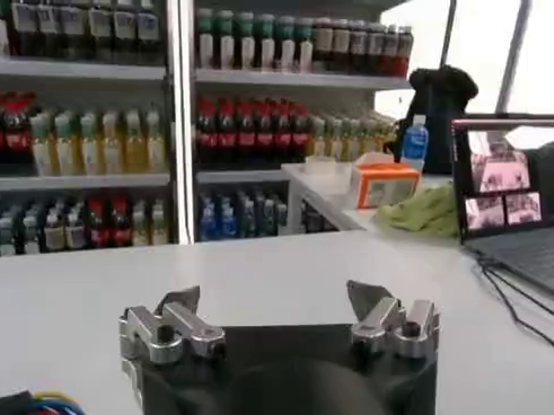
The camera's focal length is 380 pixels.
sensor-to-surface at 130,289 distance	50cm
sensor-to-surface at 262,221 distance	150cm
sensor-to-surface at 25,323 distance	42cm
sensor-to-surface at 231,151 distance	140cm
sensor-to-surface at 25,362 distance	36cm
sensor-to-surface at 358,149 distance	153cm
the surface at 446,338 camera range	45cm
spatial distance the surface at 130,289 to the surface at 231,151	96cm
